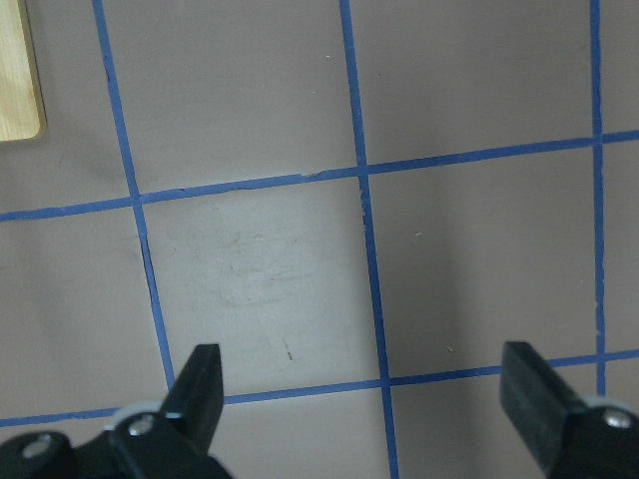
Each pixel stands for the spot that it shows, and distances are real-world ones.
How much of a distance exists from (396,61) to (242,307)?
0.302m

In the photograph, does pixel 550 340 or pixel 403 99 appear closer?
pixel 403 99

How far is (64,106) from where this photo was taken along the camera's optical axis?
1.547ft

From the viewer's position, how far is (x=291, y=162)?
480 mm

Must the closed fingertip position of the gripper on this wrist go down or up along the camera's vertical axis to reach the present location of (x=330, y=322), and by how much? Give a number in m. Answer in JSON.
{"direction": "down", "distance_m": 0.055}

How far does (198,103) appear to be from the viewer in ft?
1.542

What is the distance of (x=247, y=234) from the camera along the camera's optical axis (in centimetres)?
49.5

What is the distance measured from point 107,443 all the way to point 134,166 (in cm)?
43.2

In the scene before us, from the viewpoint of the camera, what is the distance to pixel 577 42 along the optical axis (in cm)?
45.6

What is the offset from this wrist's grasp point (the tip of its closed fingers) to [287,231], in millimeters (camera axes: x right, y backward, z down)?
(-54, -335, -46)

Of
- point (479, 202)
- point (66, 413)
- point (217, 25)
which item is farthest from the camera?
point (66, 413)

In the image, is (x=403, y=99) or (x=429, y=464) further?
(x=429, y=464)

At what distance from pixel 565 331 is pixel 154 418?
0.511 meters

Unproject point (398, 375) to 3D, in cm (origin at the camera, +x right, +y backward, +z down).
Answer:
(8.0, -52.3, 15.5)

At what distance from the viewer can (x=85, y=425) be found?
538mm

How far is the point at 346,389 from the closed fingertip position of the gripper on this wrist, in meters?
0.391

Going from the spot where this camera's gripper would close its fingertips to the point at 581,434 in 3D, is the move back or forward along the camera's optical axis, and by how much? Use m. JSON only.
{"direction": "back", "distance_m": 0.064}

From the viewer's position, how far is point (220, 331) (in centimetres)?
51.6

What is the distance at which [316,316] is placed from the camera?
20.13 inches

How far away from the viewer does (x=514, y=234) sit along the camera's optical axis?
1.614ft

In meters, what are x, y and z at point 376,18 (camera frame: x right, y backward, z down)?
(0.048, -0.453, -0.213)

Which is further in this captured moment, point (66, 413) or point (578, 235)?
point (66, 413)

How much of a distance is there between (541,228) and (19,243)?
555 millimetres

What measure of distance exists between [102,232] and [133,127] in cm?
11.6

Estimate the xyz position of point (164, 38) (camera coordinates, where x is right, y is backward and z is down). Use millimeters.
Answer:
(-161, -459, -196)

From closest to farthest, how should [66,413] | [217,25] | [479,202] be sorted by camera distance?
[217,25] → [479,202] → [66,413]

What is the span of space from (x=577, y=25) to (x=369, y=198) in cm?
26.1
